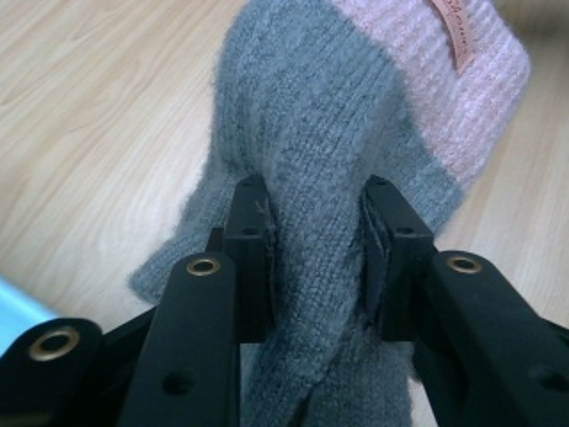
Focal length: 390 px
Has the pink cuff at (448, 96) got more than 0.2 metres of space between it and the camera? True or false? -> False.
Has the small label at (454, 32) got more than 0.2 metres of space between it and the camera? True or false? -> False.
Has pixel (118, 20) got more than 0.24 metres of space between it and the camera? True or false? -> True.
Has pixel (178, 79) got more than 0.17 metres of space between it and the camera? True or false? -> True.
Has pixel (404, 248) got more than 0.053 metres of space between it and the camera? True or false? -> True.
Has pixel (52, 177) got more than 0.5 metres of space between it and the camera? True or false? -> False.
